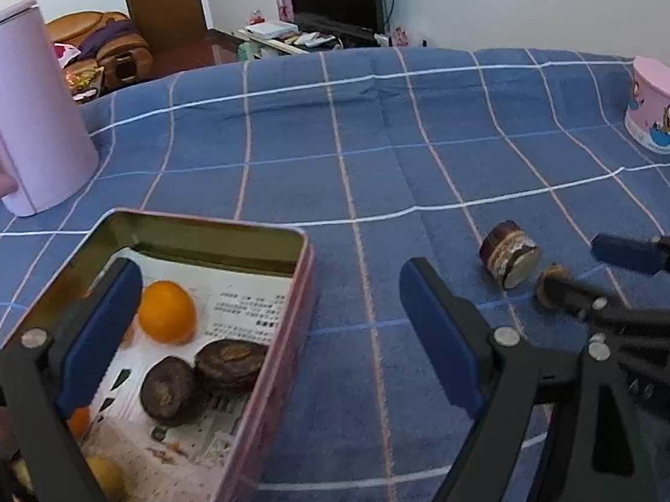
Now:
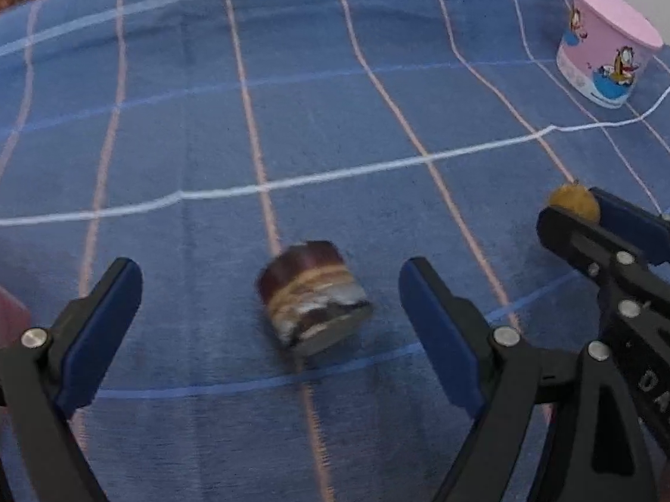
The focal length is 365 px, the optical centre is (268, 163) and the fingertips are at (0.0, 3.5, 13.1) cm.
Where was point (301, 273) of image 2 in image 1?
[507, 235]
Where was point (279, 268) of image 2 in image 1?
[492, 237]
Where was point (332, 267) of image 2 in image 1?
[519, 231]
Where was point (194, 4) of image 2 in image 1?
[385, 84]
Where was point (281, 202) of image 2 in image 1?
[475, 213]
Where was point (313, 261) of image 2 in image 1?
[510, 229]
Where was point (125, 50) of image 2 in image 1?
[335, 113]
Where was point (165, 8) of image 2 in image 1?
[364, 85]
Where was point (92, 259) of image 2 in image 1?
[363, 246]
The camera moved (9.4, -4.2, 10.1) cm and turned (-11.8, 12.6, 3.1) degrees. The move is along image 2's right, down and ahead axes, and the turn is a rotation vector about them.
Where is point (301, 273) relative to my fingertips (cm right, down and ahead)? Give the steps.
In image 1: (507, 235)
Lens distortion: too large to triangulate
Depth ≈ 11.4 cm
Right of the camera ≈ 1.1 cm
Down from the camera ≈ 3.6 cm
From the fingertips = (right, down, depth) − fingertips = (1.1, 3.6, 11.4) − (0.0, 3.5, 13.1) = (1.1, 0.1, -1.7) cm
Between the fingers? yes
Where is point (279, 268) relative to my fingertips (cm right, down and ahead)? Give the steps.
In image 1: (492, 237)
Lens distortion: too large to triangulate
Depth ≈ 11.7 cm
Right of the camera = (x − centre x) × depth ÷ focal length = (279 − 268) × 11.7 ÷ 365 = 0.4 cm
Down from the camera = (y − centre y) × depth ÷ focal length = (268 − 163) × 11.7 ÷ 365 = 3.4 cm
From the fingertips = (right, down, depth) − fingertips = (0.4, 3.4, 11.7) − (0.0, 3.5, 13.1) = (0.4, -0.1, -1.4) cm
Between the fingers? yes
